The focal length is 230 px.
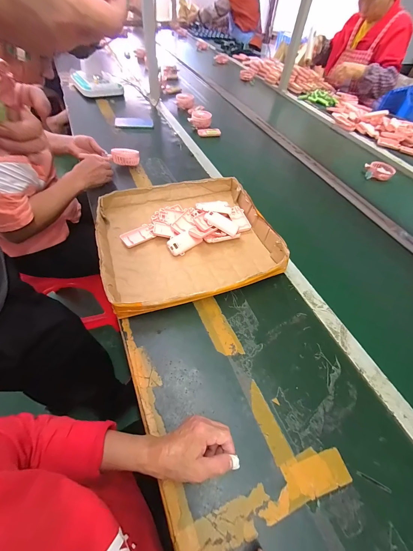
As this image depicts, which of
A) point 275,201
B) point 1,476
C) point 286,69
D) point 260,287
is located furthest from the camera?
point 286,69

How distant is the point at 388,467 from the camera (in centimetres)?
37.2

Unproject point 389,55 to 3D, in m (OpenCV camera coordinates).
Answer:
(0.885, -1.065, 1.136)

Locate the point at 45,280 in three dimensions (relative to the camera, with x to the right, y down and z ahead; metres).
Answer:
(-0.585, 0.018, 0.852)

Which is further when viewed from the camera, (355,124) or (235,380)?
(355,124)

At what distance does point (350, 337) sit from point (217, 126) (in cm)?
94.4

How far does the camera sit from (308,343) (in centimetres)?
48.0

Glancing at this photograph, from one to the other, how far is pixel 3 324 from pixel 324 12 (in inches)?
90.04

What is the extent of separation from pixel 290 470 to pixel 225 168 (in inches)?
39.10

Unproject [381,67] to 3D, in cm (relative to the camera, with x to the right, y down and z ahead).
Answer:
(82.9, -98.6, 111.2)

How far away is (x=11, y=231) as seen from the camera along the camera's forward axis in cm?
52.6

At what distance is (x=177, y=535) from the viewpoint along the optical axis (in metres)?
0.31

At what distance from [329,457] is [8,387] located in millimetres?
577

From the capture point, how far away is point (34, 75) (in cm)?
26.3

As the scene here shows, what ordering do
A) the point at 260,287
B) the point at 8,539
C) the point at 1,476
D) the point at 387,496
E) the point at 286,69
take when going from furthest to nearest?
the point at 286,69 > the point at 260,287 > the point at 387,496 > the point at 1,476 > the point at 8,539

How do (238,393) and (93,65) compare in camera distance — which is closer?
(238,393)

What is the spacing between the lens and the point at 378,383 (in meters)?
0.44

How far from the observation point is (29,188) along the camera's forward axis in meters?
0.54

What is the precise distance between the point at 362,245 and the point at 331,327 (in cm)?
42.1

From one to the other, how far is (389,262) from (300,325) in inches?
16.77

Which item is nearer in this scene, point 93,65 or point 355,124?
point 355,124

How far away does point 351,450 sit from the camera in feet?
1.26

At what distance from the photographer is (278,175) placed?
3.038 feet
